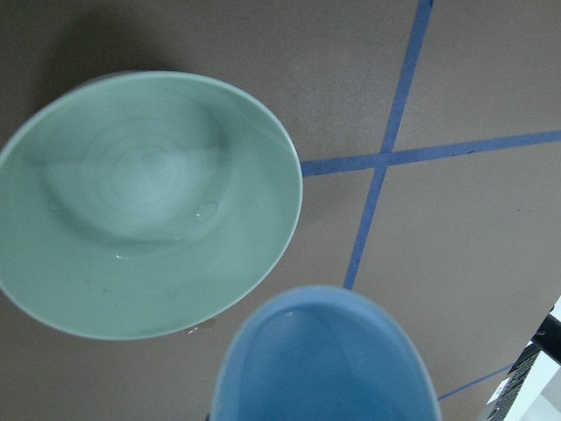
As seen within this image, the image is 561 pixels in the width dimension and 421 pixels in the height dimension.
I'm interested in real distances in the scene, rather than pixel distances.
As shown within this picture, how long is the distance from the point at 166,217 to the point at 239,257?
0.134ft

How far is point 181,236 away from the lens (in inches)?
8.07

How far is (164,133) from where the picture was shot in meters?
0.177

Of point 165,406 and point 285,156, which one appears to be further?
point 165,406

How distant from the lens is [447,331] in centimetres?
43.5

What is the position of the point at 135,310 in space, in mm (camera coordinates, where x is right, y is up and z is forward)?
(-66, -46, 182)

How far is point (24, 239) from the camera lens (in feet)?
0.502

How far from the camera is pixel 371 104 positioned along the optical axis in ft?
0.743

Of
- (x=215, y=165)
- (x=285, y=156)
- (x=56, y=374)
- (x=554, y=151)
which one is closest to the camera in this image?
(x=285, y=156)

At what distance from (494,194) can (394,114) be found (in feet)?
0.499

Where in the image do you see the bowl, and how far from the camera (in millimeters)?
(150, 202), 191 millimeters

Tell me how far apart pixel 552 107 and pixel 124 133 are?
308mm

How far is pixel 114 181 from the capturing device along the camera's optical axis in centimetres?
17.8

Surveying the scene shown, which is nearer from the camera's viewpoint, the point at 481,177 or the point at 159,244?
the point at 159,244

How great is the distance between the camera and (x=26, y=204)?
155 millimetres

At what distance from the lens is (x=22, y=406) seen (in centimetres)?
22.5

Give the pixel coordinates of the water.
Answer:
[206,211]

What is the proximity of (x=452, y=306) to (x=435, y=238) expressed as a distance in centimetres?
12.1

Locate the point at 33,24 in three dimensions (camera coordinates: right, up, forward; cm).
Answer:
(-8.6, 6.4, 14.0)
